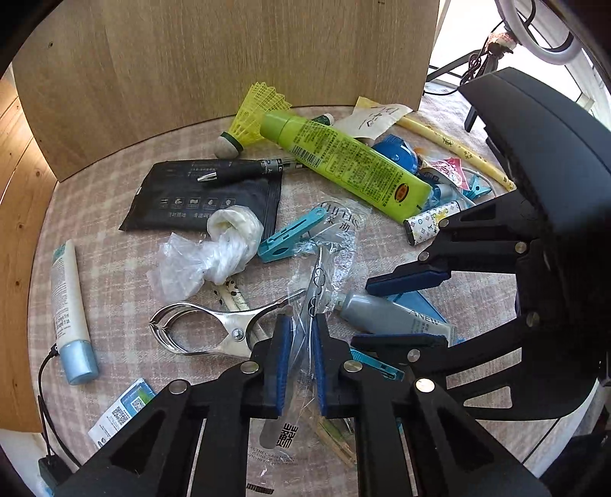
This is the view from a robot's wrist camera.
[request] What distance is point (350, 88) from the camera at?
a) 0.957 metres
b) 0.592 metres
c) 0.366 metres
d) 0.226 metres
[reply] d)
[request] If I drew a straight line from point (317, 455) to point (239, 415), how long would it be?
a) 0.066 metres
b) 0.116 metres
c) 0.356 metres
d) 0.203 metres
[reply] b)
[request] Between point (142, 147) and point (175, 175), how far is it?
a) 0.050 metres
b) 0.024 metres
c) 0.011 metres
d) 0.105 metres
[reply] d)
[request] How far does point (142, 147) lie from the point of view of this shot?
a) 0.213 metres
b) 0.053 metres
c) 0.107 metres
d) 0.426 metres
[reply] a)
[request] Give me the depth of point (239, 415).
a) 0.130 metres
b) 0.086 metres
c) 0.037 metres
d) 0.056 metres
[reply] d)
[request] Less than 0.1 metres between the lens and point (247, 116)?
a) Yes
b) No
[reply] b)
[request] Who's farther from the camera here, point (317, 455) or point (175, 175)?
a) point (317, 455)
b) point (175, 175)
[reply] b)
